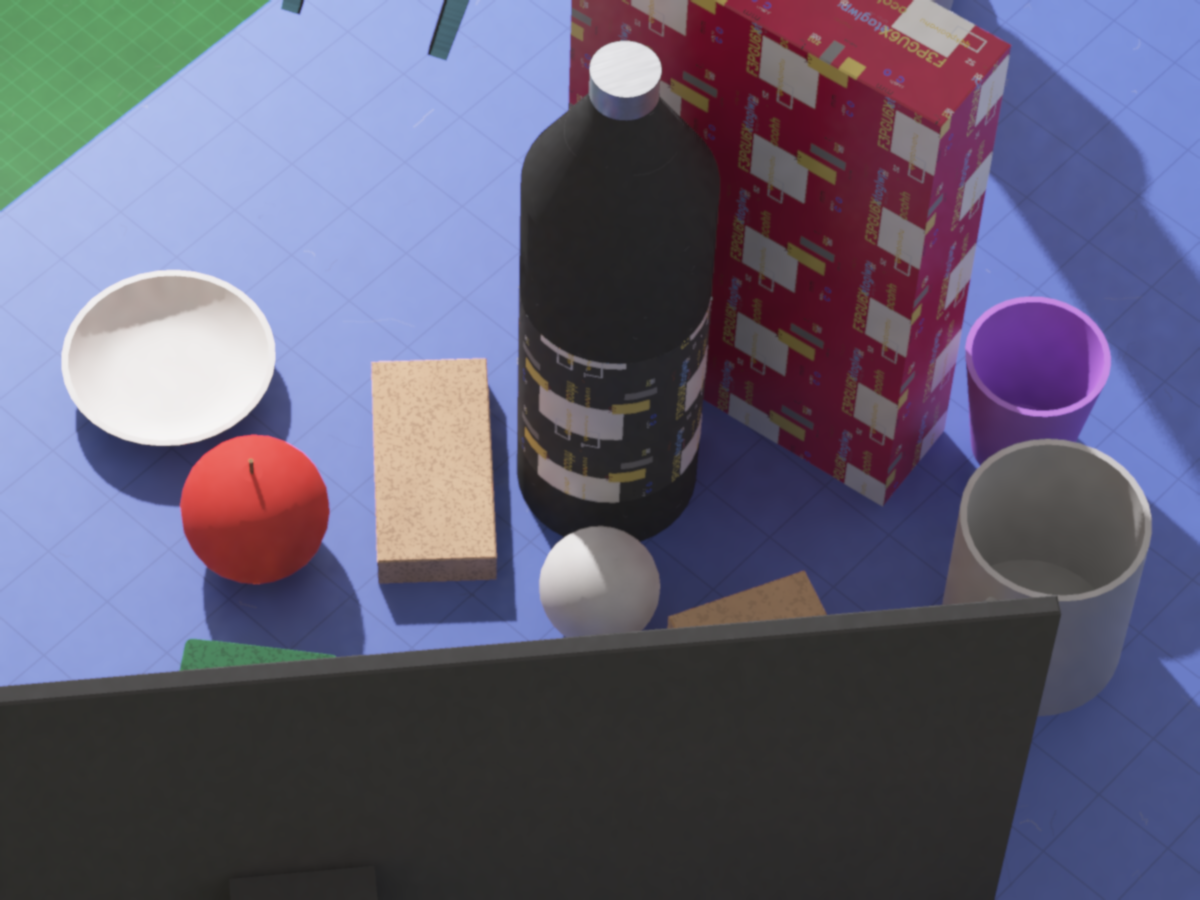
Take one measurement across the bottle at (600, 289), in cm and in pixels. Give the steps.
Physical span ~ 8.6 cm
Edges: (519, 285), (711, 295)
Span in the image = sqrt((711 - 519)**2 + (295 - 285)**2) = 192 px
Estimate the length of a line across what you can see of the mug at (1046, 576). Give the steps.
Physical span ~ 8.5 cm
Edges: (952, 551), (1134, 599)
Span in the image = sqrt((1134 - 952)**2 + (599 - 551)**2) = 188 px
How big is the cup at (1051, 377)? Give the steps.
Physical span ~ 6.8 cm
Edges: (967, 383), (1108, 374)
Span in the image = sqrt((1108 - 967)**2 + (383 - 374)**2) = 141 px
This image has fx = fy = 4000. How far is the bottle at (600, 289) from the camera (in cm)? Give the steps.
Distance from the camera = focal length * physical span / span in the image = 4000 * 8.6 / 192 = 179.2 cm
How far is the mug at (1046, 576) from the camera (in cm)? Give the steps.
Distance from the camera = focal length * physical span / span in the image = 4000 * 8.5 / 188 = 180.9 cm
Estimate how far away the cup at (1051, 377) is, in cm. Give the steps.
Distance from the camera = focal length * physical span / span in the image = 4000 * 6.8 / 141 = 192.9 cm
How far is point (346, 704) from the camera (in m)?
1.414
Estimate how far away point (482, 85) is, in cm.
208.0
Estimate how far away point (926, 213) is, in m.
1.744
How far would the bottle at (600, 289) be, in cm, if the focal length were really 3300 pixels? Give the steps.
Distance from the camera = focal length * physical span / span in the image = 3300 * 8.6 / 192 = 147.8 cm
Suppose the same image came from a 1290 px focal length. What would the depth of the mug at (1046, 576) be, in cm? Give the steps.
Distance from the camera = focal length * physical span / span in the image = 1290 * 8.5 / 188 = 58.3 cm
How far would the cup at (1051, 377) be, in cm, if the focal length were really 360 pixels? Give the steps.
Distance from the camera = focal length * physical span / span in the image = 360 * 6.8 / 141 = 17.4 cm
